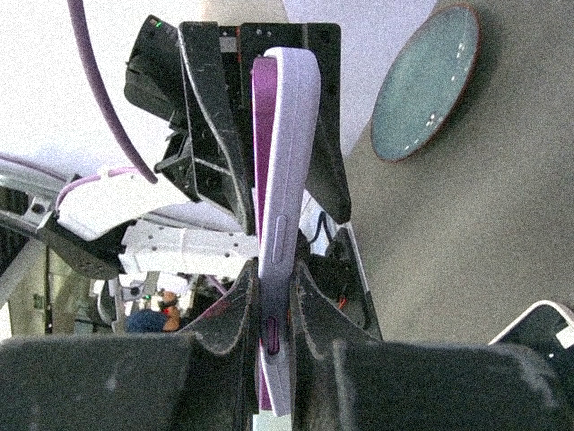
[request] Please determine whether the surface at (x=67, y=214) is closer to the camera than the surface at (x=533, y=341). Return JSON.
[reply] {"answer": false}
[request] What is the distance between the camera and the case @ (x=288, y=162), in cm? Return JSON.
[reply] {"answer_cm": 10.1}
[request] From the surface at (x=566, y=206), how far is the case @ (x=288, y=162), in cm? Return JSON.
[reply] {"answer_cm": 27.1}
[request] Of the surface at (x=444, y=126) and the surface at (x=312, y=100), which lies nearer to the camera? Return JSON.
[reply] {"answer": "surface at (x=312, y=100)"}
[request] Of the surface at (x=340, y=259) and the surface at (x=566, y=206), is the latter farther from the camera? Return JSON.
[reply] {"answer": false}
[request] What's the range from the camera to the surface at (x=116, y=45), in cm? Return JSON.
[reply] {"answer_cm": 58.8}
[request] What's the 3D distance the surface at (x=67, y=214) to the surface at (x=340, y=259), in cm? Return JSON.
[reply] {"answer_cm": 38.7}
